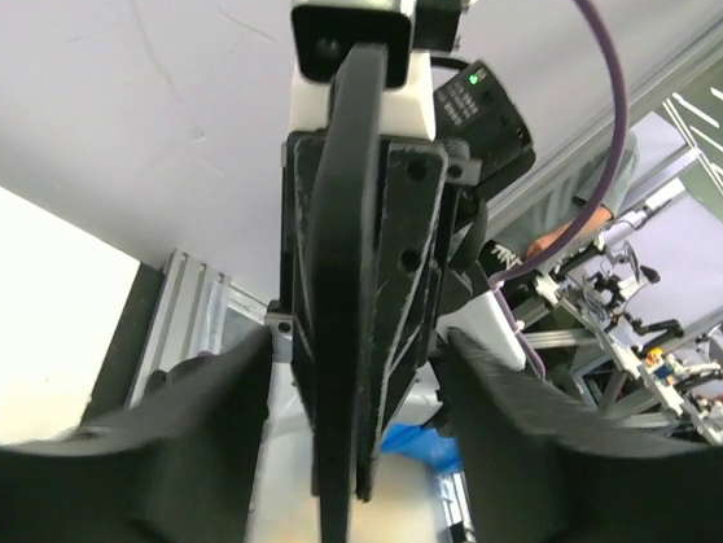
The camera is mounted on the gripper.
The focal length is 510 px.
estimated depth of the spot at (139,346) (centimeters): 57.4
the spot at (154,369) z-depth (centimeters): 56.1
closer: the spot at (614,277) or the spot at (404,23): spot at (404,23)
